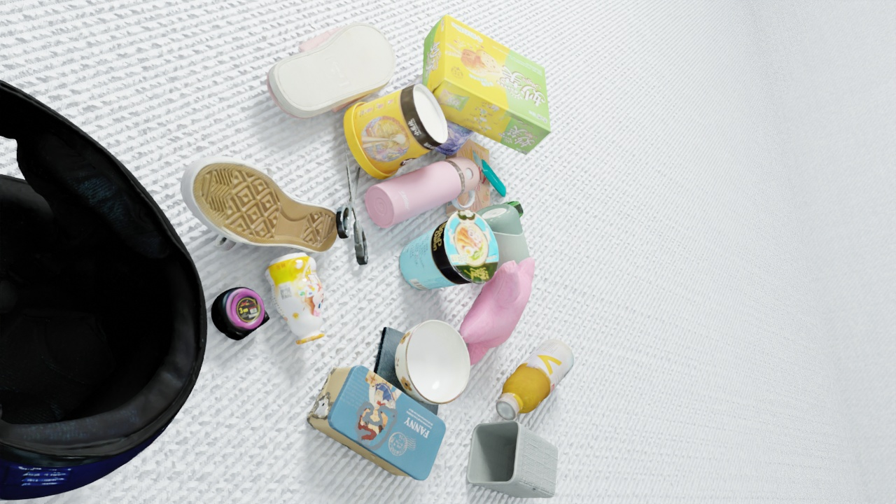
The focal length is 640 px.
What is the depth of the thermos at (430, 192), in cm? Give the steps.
Opposite edges: (367, 213), (478, 167)
Physical span parallel to the image plane ≈ 18.6 cm
Span in the image = √((478 - 367)² + (213 - 167)²) = 120 px
Depth = focal length × physical span / span in the image = 640 × 18.6 / 120 = 99.2 cm
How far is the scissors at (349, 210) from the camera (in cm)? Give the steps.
Opposite edges: (347, 153), (358, 264)
Physical span parallel to the image plane ≈ 15.5 cm
Span in the image = √((358 - 347)² + (264 - 153)²) = 112 px
Depth = focal length × physical span / span in the image = 640 × 15.5 / 112 = 88.6 cm
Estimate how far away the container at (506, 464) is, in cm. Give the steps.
Opposite edges: (468, 460), (557, 460)
Physical span parallel to the image plane ≈ 13.4 cm
Span in the image = 557 - 468 = 89 px
Depth = focal length × physical span / span in the image = 640 × 13.4 / 89 = 96.4 cm
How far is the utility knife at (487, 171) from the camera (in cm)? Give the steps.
Opposite edges: (473, 151), (506, 195)
Physical span parallel to the image plane ≈ 9.5 cm
Span in the image = √((506 - 473)² + (195 - 151)²) = 55 px
Depth = focal length × physical span / span in the image = 640 × 9.5 / 55 = 110.5 cm
